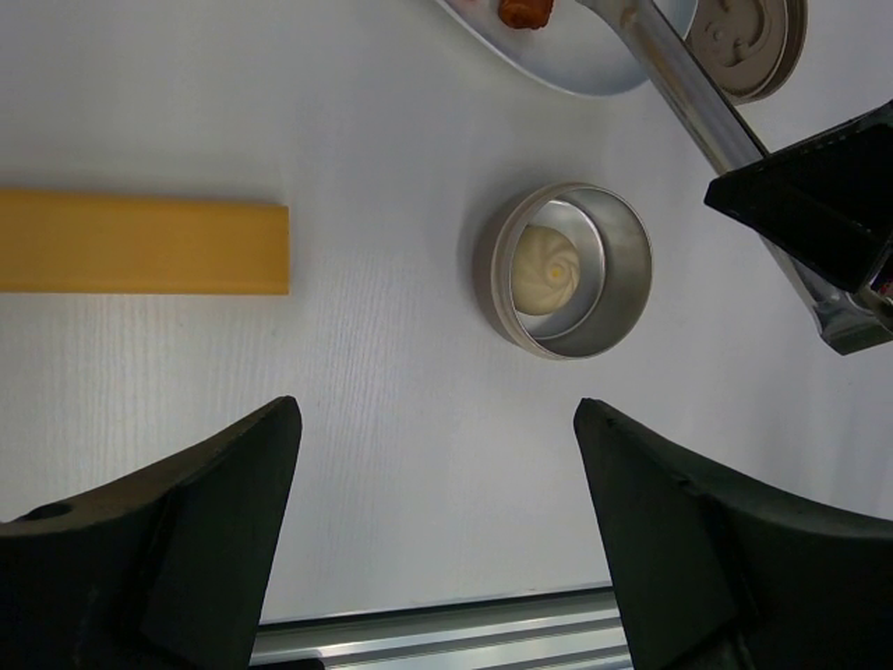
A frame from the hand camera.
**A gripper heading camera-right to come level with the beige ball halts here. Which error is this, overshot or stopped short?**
stopped short

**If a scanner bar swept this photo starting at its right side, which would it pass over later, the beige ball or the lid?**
the beige ball

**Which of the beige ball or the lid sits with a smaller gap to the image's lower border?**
the beige ball

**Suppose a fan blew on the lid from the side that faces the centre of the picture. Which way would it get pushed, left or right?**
right

